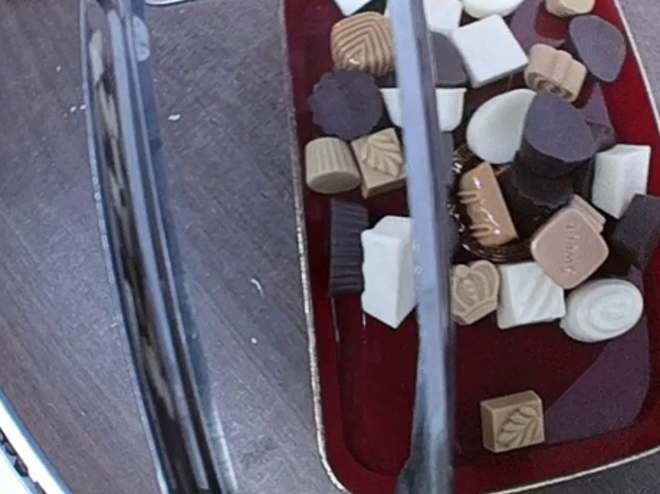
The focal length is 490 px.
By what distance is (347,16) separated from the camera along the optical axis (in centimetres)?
20.4

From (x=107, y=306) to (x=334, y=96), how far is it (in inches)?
5.21

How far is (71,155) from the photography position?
0.209 metres

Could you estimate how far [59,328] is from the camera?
0.649 ft

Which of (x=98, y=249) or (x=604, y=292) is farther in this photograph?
(x=98, y=249)

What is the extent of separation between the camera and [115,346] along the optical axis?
7.73 inches

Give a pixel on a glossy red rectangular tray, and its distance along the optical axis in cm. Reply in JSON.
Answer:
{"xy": [614, 382], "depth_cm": 18.7}

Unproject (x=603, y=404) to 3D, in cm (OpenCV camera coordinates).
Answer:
(12.1, 7.1, 18.6)

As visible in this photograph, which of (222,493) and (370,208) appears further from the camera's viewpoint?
(370,208)

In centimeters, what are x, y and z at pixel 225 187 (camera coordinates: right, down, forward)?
(-4.5, -2.5, 20.5)

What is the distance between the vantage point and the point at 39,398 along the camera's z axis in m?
0.193

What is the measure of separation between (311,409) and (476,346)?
7.2 cm

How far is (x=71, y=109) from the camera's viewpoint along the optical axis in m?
0.212

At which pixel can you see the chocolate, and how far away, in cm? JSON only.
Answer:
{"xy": [485, 203], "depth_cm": 17.8}

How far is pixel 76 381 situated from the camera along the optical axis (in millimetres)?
194

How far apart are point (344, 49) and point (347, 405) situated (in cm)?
14.6

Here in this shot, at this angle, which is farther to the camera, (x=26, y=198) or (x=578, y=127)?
(x=26, y=198)

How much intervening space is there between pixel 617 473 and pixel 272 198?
0.203 metres

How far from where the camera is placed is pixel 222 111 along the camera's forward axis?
20.9 centimetres
